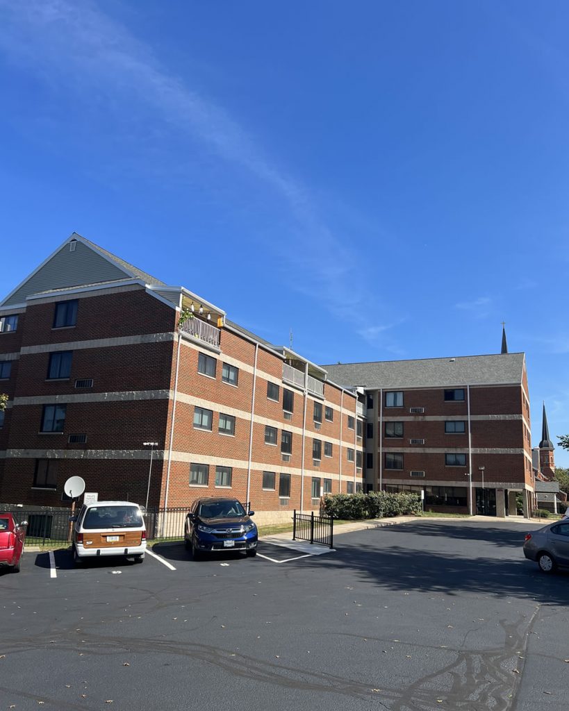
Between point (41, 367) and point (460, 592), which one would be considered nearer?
point (460, 592)

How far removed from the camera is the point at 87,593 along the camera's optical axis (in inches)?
449

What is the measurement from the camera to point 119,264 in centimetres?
2802

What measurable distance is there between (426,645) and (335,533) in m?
17.2

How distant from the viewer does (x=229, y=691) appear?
5.79 metres

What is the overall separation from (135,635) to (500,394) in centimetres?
4521

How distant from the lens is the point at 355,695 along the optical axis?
5746 mm

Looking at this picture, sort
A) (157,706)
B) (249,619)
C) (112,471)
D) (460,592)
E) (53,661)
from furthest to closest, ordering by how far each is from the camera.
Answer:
(112,471), (460,592), (249,619), (53,661), (157,706)

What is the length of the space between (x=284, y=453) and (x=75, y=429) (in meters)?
13.1

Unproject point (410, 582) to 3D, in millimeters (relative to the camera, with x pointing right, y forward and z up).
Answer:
(2882, 12992, -5186)

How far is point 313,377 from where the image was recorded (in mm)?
40719

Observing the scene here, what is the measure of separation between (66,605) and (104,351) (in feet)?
57.9

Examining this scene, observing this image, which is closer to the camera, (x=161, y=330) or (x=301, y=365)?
(x=161, y=330)

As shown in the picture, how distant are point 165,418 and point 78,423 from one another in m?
5.05

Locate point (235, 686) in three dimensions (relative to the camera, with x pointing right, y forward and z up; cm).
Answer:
(-51, 594, -345)

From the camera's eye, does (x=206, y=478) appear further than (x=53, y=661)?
Yes

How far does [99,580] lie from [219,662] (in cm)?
740

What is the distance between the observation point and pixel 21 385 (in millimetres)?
28781

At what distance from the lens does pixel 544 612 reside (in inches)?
399

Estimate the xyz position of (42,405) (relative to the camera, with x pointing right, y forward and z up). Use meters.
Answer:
(-11.77, 27.75, -2.45)

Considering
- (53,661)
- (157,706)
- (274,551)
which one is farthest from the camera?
(274,551)

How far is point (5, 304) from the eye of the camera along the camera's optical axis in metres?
32.3

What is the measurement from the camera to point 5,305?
32125mm
